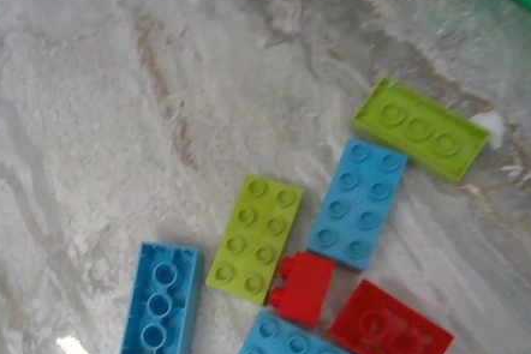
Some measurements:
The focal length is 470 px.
### To slip past the red lego at (x=379, y=328) without contact, should the gripper travel along the left or right part of the frame?
A. right
B. left
B

### Would taping a card over the right half of the image leave the green brick at (x=398, y=117) mostly uncovered?
A. yes
B. no
B

### Trimming the picture strip by strip from its top, does the red lego at (x=379, y=328) survive longer than the green brick at (x=398, y=117)?
A. no
B. yes
B

